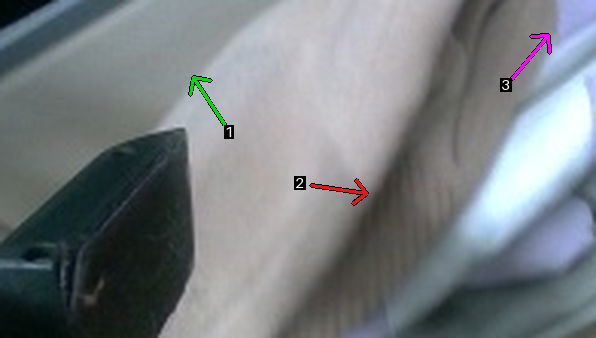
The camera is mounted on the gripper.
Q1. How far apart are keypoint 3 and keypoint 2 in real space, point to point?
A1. About 7.3 centimeters

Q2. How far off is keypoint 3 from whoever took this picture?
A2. About 17.3 centimeters

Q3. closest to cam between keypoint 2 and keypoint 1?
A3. Keypoint 2

